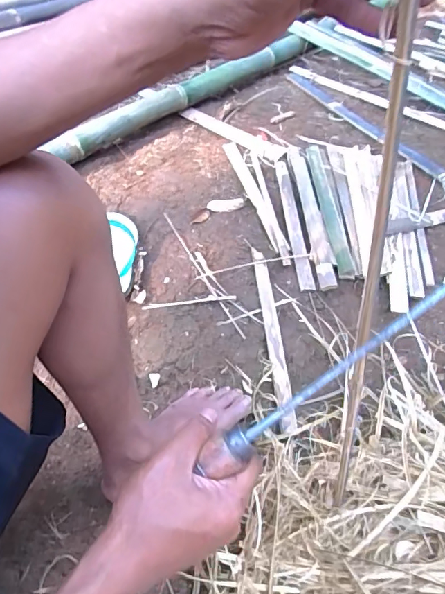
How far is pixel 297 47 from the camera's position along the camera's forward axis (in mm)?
1402

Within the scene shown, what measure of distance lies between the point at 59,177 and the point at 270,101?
1.101 metres

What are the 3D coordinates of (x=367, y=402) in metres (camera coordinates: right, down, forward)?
(0.237, 0.171, 0.721)

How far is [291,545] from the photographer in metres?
0.559

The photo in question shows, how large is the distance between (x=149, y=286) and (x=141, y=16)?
0.638m

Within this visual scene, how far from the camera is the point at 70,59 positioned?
9.04 inches

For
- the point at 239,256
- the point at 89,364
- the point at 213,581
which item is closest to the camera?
the point at 89,364

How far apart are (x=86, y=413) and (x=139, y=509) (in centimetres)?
23.1

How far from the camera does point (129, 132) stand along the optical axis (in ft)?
3.512

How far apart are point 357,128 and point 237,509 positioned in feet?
3.669

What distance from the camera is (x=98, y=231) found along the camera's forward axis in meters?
0.344

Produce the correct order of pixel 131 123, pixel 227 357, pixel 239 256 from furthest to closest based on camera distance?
pixel 131 123, pixel 239 256, pixel 227 357

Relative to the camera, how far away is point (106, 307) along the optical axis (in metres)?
0.384

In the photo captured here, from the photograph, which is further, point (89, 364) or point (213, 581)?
point (213, 581)

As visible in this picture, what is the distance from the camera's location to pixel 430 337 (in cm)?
80.4

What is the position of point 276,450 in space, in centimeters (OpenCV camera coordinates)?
(7.3, 20.8, 60.1)

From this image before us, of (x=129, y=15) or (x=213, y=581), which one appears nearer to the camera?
(x=129, y=15)

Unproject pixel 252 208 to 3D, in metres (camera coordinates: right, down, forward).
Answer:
(0.069, -0.203, 0.973)

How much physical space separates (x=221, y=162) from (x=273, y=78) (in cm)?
49.9

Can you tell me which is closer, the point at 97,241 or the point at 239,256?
the point at 97,241

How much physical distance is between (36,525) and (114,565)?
396mm

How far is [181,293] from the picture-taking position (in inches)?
32.00

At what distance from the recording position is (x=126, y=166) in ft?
3.516
